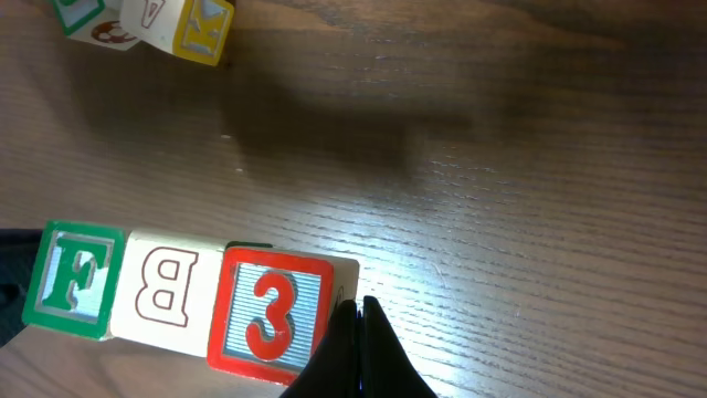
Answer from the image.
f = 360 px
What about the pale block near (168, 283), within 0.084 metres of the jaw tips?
Yes.
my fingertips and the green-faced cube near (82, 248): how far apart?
0.078 metres.
